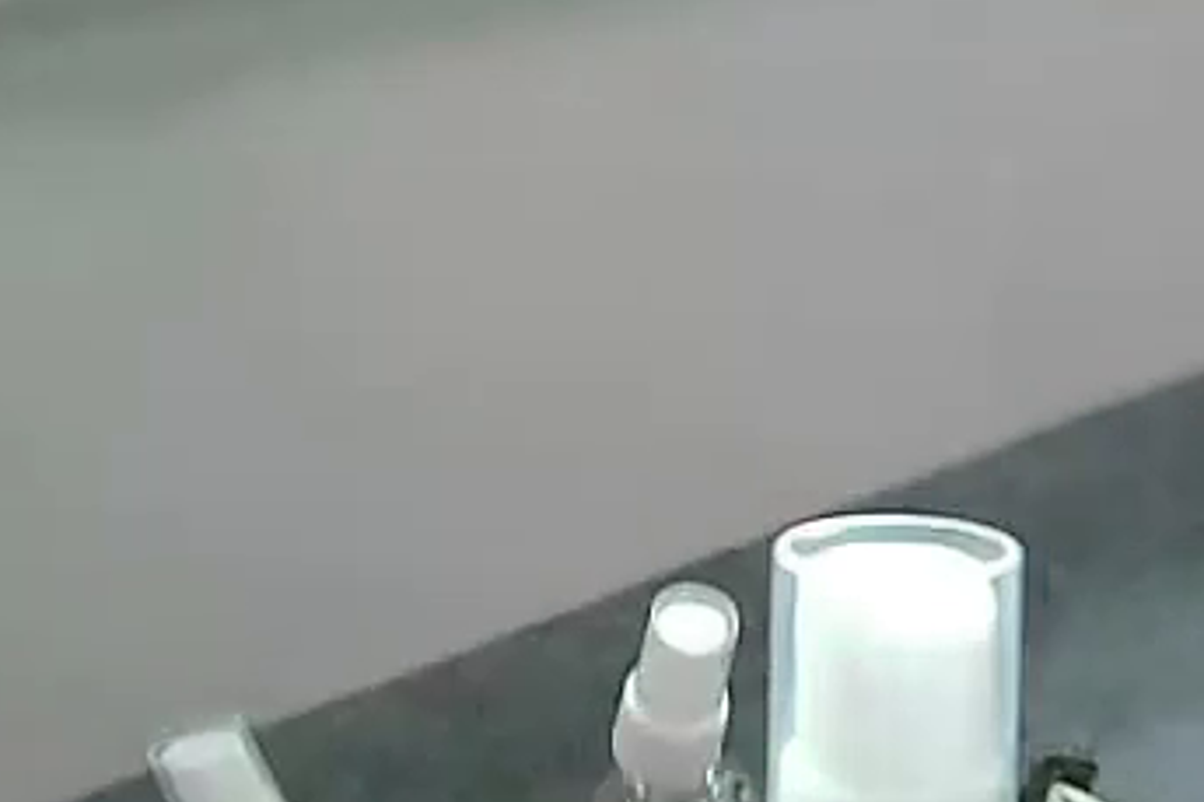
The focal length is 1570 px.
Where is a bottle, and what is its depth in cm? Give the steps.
Location: (666, 740)
Edge pixels: (622, 705), (727, 730)
Size in pixels = √((727 − 622)² + (730 − 705)²) = 108 px
Actual size ≈ 2.2 cm
Distance = focal length × actual size ÷ size in pixels = 1570 × 2.2 ÷ 108 = 32.0 cm
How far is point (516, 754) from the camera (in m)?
0.489
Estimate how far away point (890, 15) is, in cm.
49.9
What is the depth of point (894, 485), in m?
0.606
